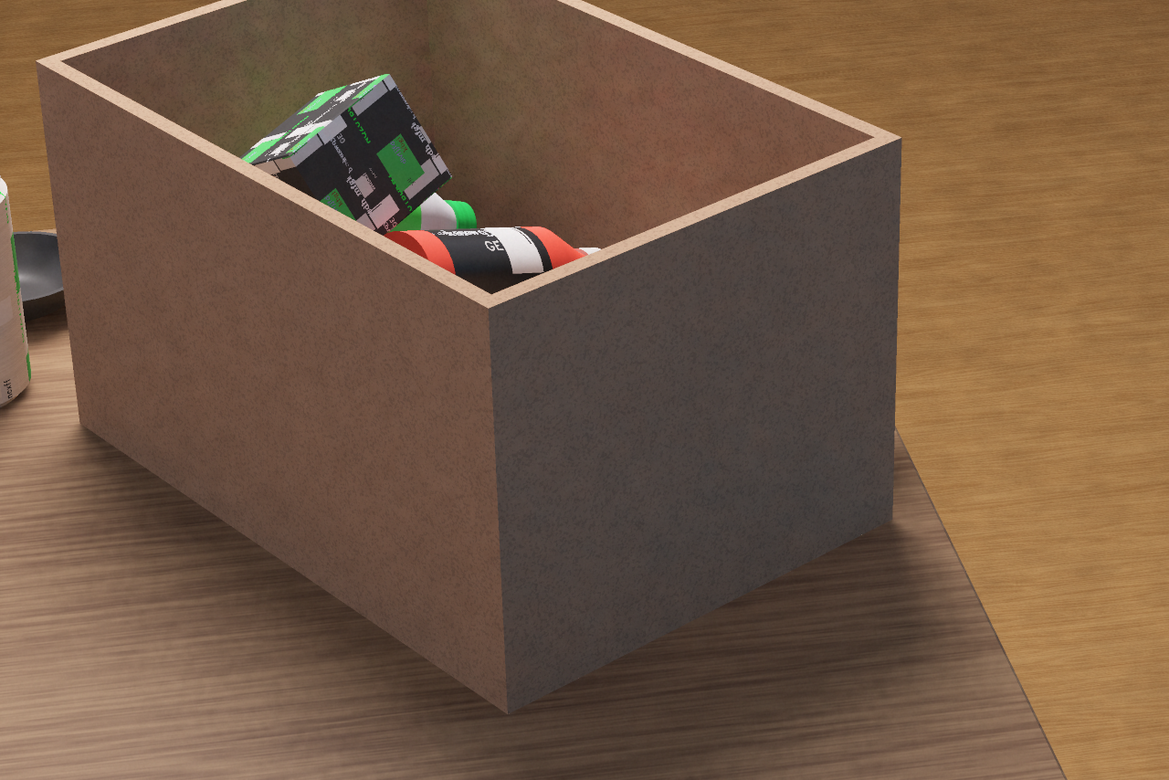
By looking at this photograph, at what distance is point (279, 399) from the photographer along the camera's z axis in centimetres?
157.8

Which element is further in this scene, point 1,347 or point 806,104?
point 1,347

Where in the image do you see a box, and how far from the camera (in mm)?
[356, 153], 1576 mm

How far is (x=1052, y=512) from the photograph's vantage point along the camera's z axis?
3162 millimetres

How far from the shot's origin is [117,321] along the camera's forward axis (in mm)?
1687

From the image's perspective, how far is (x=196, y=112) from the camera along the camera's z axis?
1728 mm

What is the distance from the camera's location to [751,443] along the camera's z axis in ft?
5.102

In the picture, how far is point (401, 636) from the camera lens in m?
1.564

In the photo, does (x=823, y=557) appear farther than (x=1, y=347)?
No

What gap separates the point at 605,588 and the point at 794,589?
12.2 centimetres

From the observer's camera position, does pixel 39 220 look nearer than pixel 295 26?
No

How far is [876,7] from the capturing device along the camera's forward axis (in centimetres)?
430.9

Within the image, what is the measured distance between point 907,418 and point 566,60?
1663mm

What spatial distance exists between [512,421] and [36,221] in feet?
8.058

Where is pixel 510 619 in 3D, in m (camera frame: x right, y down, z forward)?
(-0.035, 0.108, 1.487)

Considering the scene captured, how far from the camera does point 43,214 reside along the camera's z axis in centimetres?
382.0

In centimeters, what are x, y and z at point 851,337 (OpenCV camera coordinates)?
(13.3, -2.6, 157.6)

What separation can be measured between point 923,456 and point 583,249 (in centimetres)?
165.7
